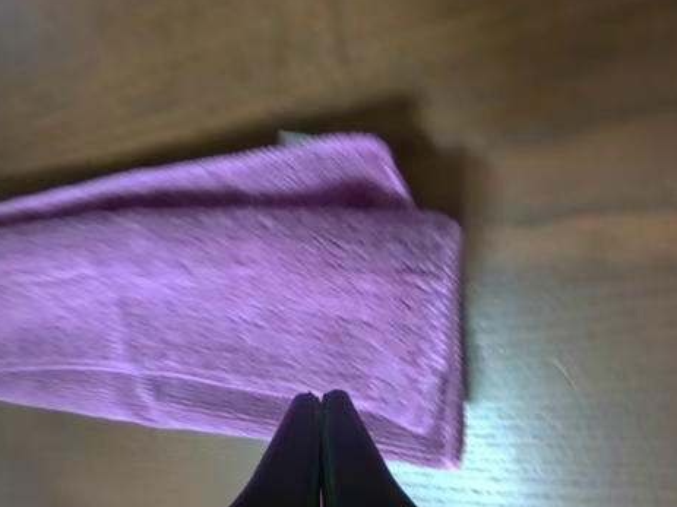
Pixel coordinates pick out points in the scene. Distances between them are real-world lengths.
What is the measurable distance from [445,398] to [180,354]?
0.360ft

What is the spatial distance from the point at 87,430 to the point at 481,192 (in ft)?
0.804

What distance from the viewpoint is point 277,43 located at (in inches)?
6.42

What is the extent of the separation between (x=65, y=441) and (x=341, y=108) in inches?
9.91

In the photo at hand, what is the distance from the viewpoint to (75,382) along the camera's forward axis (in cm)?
22.6

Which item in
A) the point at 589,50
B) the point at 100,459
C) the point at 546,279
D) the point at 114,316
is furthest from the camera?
the point at 100,459

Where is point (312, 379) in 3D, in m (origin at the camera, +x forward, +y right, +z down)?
(0.181, -0.010, 0.048)

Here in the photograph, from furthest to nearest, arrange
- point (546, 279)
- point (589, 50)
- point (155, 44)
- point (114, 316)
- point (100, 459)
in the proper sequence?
point (100, 459) → point (114, 316) → point (155, 44) → point (546, 279) → point (589, 50)

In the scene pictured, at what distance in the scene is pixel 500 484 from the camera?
18.2 cm

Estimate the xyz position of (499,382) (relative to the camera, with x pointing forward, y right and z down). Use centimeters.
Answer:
(17.1, 5.7, 4.6)

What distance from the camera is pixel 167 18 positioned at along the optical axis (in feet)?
0.570

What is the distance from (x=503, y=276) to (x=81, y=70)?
0.186 m

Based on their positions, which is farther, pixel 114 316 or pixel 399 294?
pixel 114 316

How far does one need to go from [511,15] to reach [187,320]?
158 mm

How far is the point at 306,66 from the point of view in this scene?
162mm

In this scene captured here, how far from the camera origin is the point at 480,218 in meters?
0.158

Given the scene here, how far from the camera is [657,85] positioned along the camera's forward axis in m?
0.132

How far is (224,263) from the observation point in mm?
177

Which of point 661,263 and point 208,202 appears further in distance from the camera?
point 208,202

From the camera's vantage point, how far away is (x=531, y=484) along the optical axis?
17.8 centimetres

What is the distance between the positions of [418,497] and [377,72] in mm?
166

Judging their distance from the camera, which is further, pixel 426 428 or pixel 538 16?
pixel 426 428

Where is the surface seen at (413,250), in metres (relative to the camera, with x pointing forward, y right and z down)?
(0.153, 0.024, -0.001)
